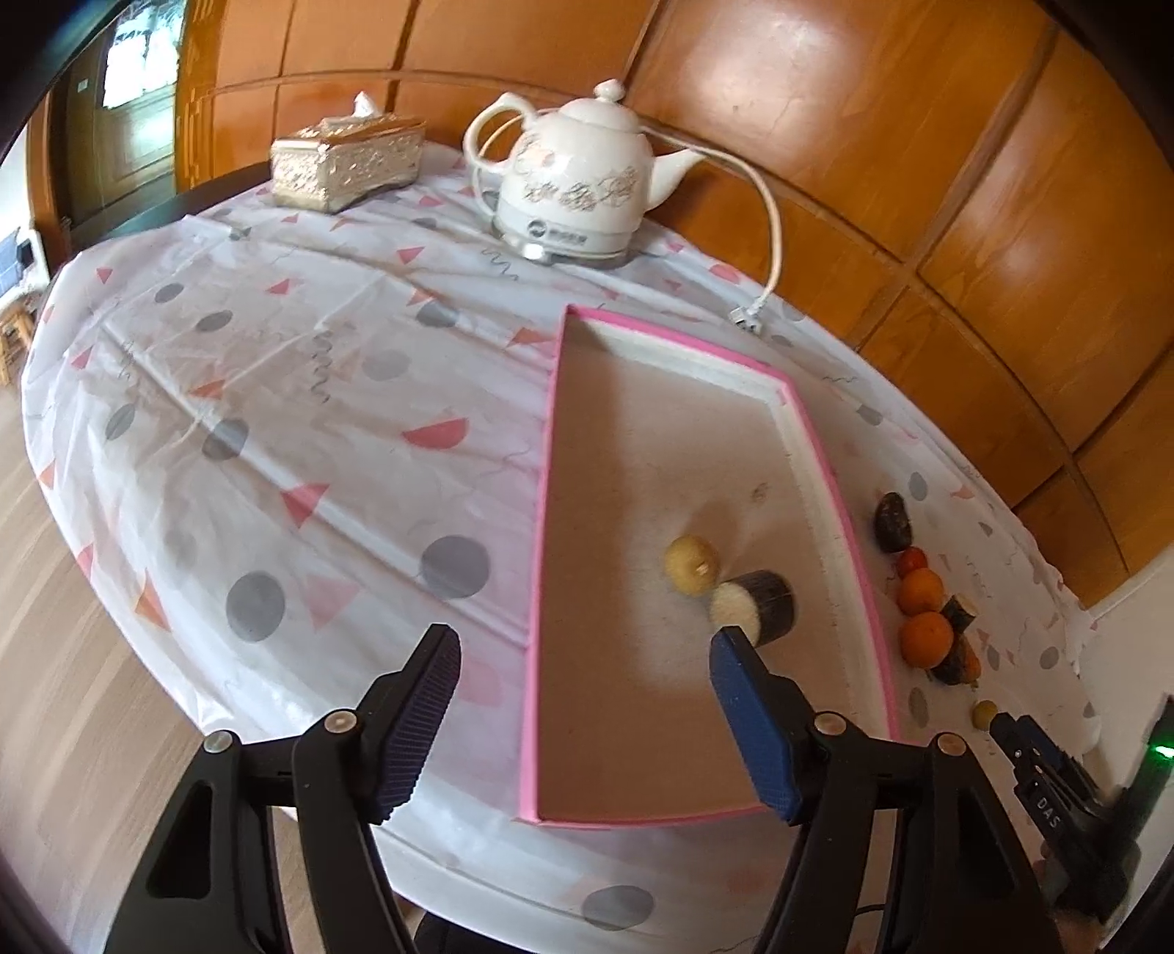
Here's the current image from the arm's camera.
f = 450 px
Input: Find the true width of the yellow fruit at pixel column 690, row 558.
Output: approx. 1.0 in
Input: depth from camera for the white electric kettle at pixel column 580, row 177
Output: approx. 12.5 in
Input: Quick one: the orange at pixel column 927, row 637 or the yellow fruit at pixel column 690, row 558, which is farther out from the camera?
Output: the orange
